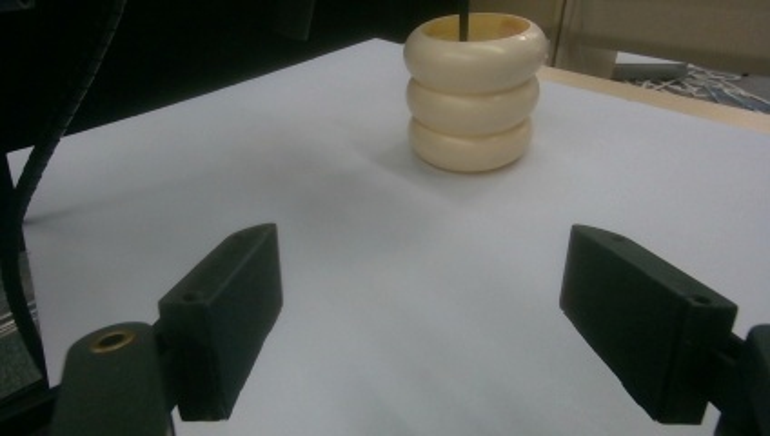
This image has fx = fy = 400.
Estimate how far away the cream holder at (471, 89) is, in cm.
29.3
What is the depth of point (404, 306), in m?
0.220
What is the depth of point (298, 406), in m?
0.180
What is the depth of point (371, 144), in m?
0.365
